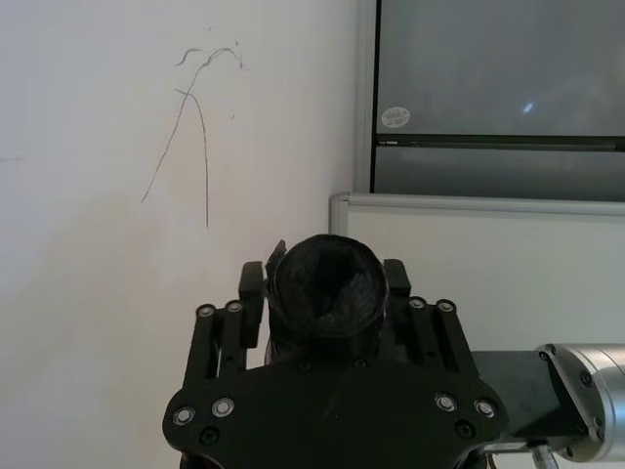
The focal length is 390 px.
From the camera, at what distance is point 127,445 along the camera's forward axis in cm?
26.3

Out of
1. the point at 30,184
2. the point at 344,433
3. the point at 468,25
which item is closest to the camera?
the point at 344,433

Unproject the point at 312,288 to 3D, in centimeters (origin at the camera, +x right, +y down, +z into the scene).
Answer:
(0.0, 2.1, 15.0)

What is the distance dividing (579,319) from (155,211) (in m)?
1.159

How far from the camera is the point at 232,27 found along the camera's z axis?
35.6 cm

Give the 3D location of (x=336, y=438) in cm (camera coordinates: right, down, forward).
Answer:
(0.7, 5.7, 10.7)

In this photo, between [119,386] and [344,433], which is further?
[119,386]

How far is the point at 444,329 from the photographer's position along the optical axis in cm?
14.9

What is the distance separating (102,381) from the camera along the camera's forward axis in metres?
0.236

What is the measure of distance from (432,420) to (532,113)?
1357mm

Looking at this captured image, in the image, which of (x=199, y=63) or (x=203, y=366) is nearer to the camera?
(x=203, y=366)

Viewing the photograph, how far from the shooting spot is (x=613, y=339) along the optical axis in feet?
3.390

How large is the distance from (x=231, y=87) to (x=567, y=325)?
1100 mm

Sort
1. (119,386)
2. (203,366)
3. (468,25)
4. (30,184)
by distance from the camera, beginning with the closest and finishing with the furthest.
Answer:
(203,366) → (30,184) → (119,386) → (468,25)

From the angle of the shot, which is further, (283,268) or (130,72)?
(130,72)

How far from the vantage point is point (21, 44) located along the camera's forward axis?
16.8cm

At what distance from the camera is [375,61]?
123.1cm

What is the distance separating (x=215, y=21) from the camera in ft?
1.059

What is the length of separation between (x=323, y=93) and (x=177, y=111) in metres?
0.575

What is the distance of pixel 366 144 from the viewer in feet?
4.242

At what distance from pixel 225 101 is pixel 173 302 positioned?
19.1cm

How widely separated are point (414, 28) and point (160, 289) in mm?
1211

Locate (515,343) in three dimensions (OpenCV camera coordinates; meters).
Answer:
(0.573, 0.304, 1.073)
